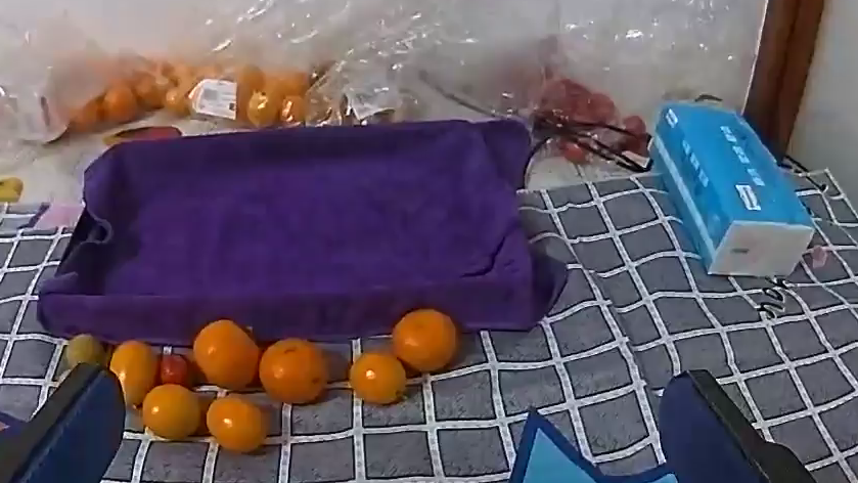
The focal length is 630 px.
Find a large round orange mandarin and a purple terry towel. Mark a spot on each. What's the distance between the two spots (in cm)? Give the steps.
Large round orange mandarin: pixel (224, 350), depth ≈ 35.3 cm
Purple terry towel: pixel (309, 229), depth ≈ 48.8 cm
Offset across the image ≈ 7.2 cm
Depth offset = 48.8 − 35.3 = 13.5 cm
Total distance = √(offset across the image² + depth offset²) = √(7.2² + 13.5²) = 15.3 cm
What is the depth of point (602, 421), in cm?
33.8
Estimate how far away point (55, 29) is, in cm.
54.4
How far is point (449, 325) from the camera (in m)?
0.378
